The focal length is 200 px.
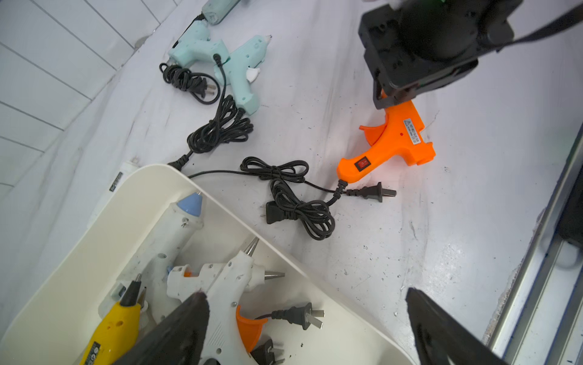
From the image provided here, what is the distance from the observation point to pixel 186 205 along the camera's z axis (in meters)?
0.253

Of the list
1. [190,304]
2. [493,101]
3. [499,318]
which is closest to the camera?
[190,304]

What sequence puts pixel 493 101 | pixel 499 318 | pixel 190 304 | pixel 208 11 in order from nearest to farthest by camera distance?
1. pixel 190 304
2. pixel 499 318
3. pixel 493 101
4. pixel 208 11

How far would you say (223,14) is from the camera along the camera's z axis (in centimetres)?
37.8

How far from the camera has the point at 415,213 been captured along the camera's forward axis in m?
0.240

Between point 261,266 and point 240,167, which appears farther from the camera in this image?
point 240,167

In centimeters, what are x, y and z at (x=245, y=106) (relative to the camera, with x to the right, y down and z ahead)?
(-7.9, -10.5, 29.7)

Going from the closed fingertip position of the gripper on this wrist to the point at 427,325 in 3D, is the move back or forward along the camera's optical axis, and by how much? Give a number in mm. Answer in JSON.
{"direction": "back", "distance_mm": 19}

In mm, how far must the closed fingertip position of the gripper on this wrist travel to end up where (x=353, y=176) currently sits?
150

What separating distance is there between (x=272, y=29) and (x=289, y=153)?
222 mm

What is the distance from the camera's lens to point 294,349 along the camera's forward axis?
22.0 centimetres

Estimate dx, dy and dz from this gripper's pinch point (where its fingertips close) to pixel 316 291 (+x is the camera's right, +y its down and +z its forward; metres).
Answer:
(0.018, 0.065, 0.137)

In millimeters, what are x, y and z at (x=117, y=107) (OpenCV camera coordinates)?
(-321, -123, 359)

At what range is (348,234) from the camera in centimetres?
24.5

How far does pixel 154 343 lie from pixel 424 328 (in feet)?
0.311

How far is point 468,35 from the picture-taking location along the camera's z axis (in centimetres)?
12.4

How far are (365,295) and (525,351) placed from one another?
0.492 feet

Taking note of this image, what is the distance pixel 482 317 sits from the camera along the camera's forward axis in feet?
0.674

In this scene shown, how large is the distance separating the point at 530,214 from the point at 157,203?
0.447 meters

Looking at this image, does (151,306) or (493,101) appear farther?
(493,101)

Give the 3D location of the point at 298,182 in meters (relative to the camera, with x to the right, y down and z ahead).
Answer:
(-0.001, 0.000, 0.268)

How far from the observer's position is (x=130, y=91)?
365 mm

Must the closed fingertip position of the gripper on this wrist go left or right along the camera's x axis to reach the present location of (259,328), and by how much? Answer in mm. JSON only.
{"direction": "left", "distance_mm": 41}

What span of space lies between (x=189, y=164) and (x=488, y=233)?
38.7 cm

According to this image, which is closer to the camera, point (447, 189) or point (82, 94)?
point (447, 189)

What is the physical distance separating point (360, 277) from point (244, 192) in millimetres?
174

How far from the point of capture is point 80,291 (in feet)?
0.794
